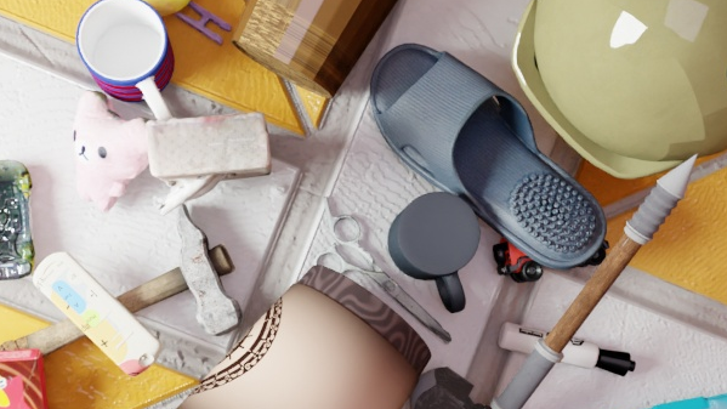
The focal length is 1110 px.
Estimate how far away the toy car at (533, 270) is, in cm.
100.1
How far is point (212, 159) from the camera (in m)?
0.877
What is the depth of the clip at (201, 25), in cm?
100.3
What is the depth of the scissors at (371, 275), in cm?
100.4
